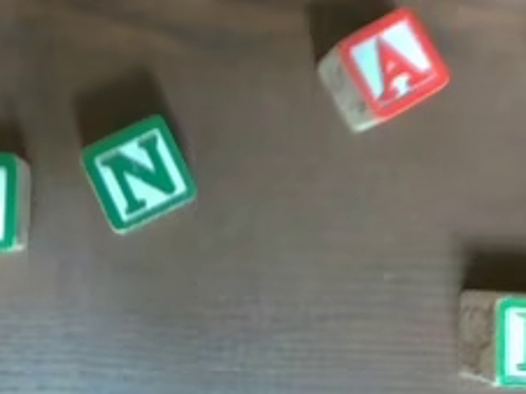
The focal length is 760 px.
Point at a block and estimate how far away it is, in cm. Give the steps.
Location: (387, 68)
Opposite edges: (358, 30), (403, 110)
Size in the image = √((403 − 358)² + (110 − 30)²) = 92 px
True size ≈ 3.0 cm
Distance from the camera = focal length × true size / size in the image = 760 × 3.0 / 92 = 24.8 cm
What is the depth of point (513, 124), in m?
0.285
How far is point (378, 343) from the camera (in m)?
0.269
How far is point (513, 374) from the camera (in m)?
0.242
